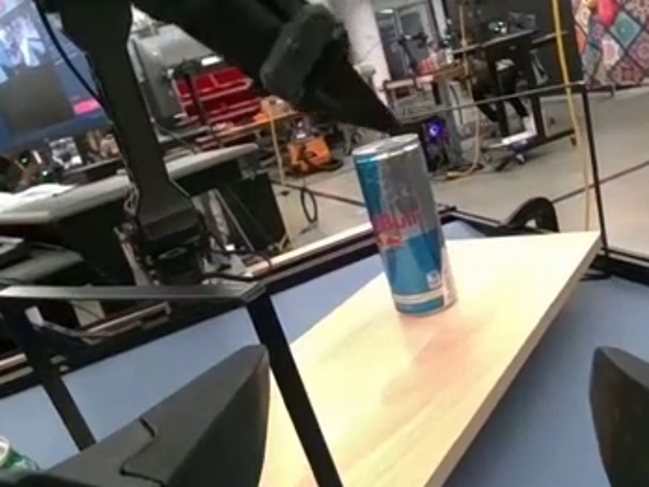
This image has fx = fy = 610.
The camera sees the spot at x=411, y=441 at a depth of 0.325 meters.
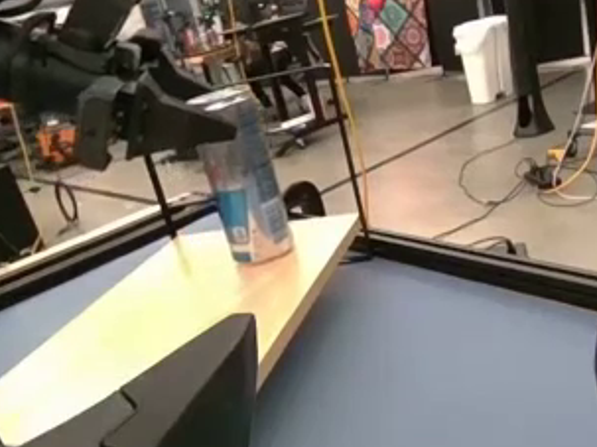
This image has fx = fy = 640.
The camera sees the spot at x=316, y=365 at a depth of 0.443 meters.
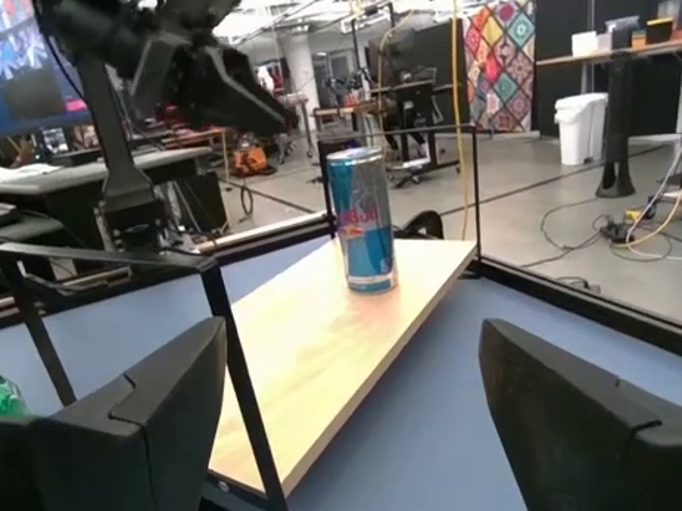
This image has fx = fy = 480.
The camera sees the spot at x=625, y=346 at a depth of 0.410 meters.
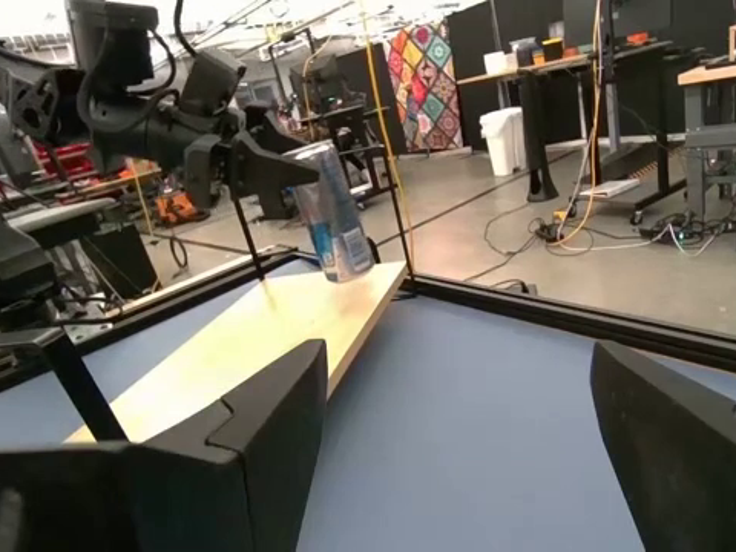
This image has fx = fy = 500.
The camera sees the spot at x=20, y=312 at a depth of 0.686 meters.
